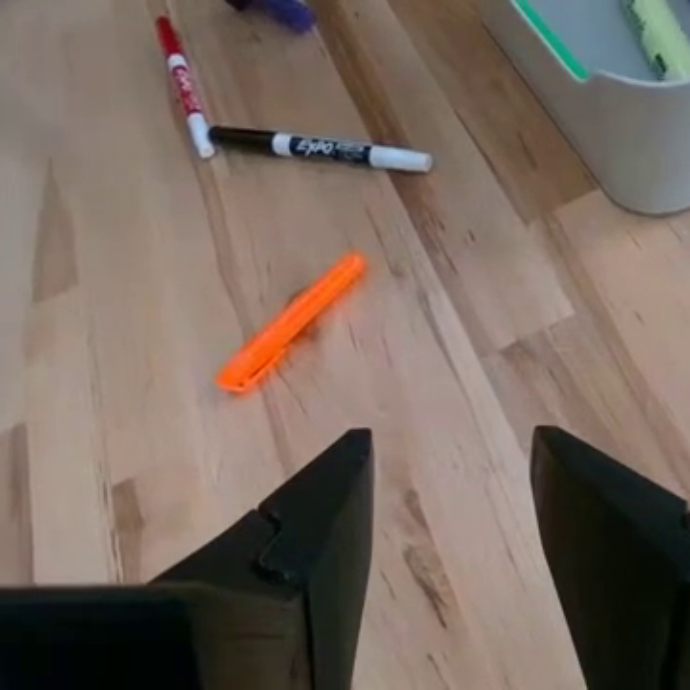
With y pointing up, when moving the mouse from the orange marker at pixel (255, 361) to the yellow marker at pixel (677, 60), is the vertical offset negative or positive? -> Positive
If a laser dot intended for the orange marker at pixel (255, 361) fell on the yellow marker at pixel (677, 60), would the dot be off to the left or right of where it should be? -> Right
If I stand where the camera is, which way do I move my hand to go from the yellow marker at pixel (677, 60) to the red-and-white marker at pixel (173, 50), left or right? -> Left
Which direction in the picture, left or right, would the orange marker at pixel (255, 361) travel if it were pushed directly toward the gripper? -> Right
